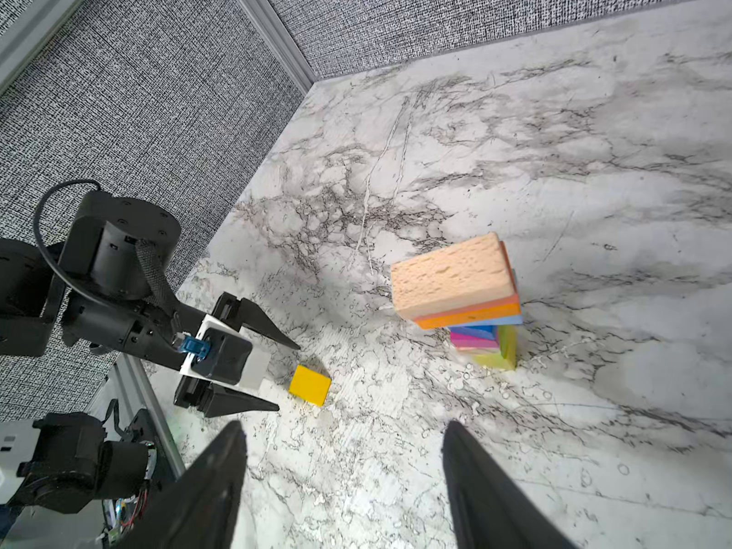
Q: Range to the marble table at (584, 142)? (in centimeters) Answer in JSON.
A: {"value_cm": 32.1}
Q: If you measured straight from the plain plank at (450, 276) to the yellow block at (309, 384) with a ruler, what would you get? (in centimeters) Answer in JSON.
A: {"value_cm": 23.9}
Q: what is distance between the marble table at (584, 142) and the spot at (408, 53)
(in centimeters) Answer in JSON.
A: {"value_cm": 40.6}
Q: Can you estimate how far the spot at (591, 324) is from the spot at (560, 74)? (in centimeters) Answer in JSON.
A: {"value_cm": 29.0}
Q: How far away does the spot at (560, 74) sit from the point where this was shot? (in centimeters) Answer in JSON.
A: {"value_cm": 37.3}
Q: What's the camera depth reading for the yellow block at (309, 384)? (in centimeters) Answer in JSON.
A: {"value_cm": 34.3}
